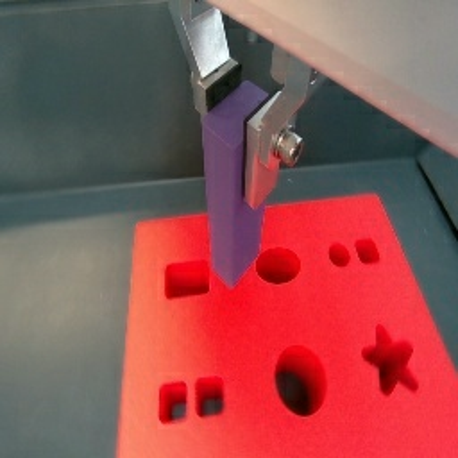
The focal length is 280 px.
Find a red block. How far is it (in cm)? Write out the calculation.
Position in the image: (330, 344)
Edges: (127, 326), (433, 326)
Size in pixels = 433 - 127 = 306 px
Real size ≈ 22.8 cm
Distance from the camera = focal length * real size / size in pixels = 280 * 22.8 / 306 = 20.9 cm
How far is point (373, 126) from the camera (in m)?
0.332
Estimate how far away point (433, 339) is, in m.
0.201
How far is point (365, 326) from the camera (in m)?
0.207
